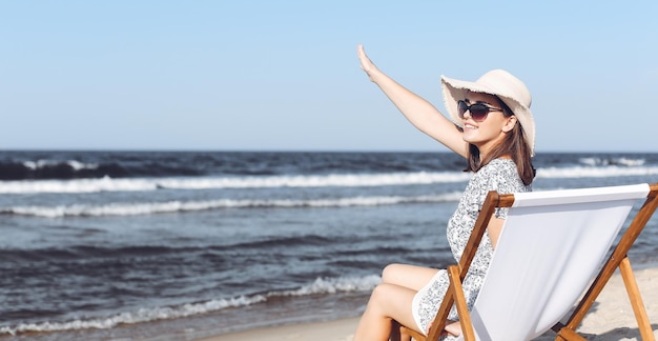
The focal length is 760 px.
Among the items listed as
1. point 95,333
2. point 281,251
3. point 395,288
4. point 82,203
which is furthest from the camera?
point 82,203

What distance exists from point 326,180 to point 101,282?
1876 cm

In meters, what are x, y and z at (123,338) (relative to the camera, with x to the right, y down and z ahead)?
(-1.49, 1.22, 5.54)

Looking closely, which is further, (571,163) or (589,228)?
(571,163)

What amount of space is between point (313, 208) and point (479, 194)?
12471 millimetres

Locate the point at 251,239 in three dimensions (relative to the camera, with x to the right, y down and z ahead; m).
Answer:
(-1.04, 0.93, 10.28)

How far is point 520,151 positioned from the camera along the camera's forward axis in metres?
3.16

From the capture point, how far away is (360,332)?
3.35 m

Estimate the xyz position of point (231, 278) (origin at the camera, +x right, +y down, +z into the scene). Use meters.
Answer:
(-0.96, 1.07, 7.54)

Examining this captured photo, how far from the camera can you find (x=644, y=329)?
319 cm

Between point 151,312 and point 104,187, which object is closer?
point 151,312

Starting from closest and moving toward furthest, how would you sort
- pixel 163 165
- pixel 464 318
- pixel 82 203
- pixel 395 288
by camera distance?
pixel 464 318 < pixel 395 288 < pixel 82 203 < pixel 163 165

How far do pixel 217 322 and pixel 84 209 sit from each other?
9.53 m

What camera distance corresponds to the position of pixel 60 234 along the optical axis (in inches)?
426

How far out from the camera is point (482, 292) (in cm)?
288

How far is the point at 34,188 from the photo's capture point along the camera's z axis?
21.1 metres

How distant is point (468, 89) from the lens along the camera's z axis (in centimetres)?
330

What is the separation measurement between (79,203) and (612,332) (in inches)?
519

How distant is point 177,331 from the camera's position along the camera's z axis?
568cm

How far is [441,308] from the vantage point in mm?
2930

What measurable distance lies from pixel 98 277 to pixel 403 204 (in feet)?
33.2

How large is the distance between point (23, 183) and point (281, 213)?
1094 cm
